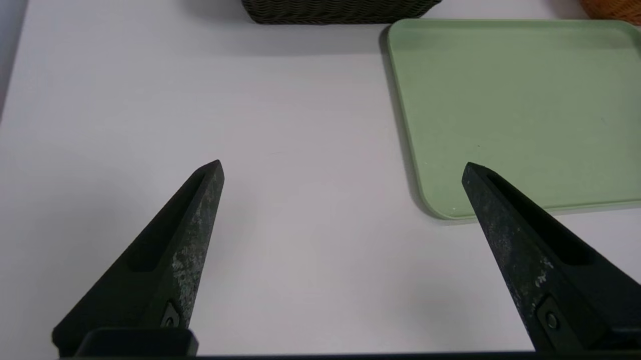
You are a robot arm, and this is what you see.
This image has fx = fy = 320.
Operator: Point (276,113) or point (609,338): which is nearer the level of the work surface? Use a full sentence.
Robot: The one that's lower is point (276,113).
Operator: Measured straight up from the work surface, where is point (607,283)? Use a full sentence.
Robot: Point (607,283) is 25.2 cm above the work surface.
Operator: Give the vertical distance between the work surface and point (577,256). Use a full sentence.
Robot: Measured up from the work surface, point (577,256) is at 24.5 cm.
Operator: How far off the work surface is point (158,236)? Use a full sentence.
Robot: Relative to the work surface, the height of point (158,236) is 23.2 cm.
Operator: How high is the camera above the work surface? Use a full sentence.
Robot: The camera is 32.0 cm above the work surface.
